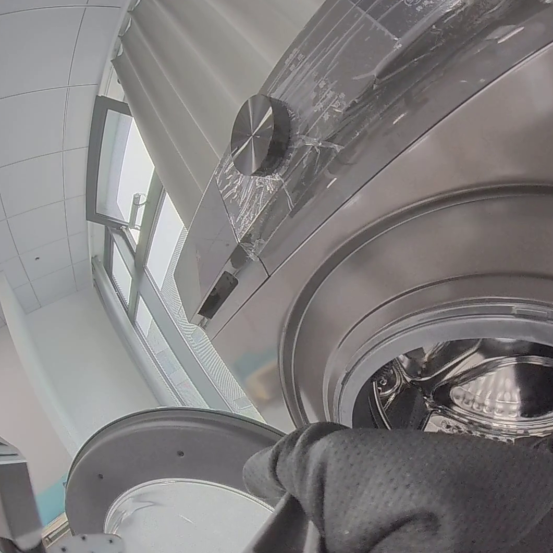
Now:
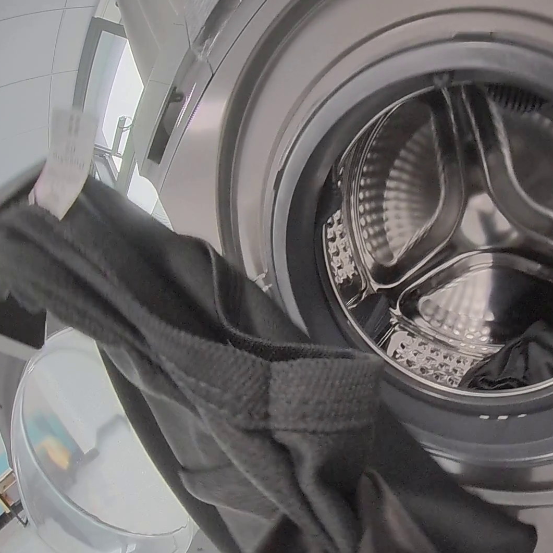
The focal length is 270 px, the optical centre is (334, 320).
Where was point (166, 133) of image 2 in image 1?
[219, 297]
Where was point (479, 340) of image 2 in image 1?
[508, 420]
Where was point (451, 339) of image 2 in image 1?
[484, 419]
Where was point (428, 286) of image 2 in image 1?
[457, 381]
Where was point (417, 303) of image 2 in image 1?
[449, 393]
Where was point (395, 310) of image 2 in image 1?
[429, 399]
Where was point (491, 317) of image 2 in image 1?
[517, 400]
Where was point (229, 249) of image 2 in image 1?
[293, 405]
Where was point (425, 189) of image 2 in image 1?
hidden
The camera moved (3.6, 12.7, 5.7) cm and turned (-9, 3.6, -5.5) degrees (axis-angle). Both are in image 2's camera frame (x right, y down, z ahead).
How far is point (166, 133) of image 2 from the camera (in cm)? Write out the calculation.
In image 1: (219, 297)
Lens distortion: too large to triangulate
Estimated depth ≈ 23.9 cm
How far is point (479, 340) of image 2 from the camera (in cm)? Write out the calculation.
In image 1: (508, 420)
Lens distortion: too large to triangulate
Estimated depth ≈ 49.3 cm
